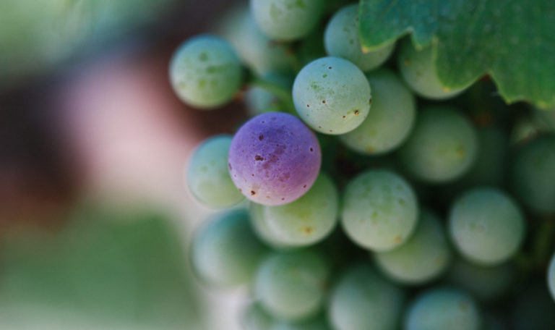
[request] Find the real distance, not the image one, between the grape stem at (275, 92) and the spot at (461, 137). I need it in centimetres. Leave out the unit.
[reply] 3.0
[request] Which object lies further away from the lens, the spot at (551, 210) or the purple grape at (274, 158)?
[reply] spot at (551, 210)
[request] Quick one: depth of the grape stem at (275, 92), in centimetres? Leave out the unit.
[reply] 11.2
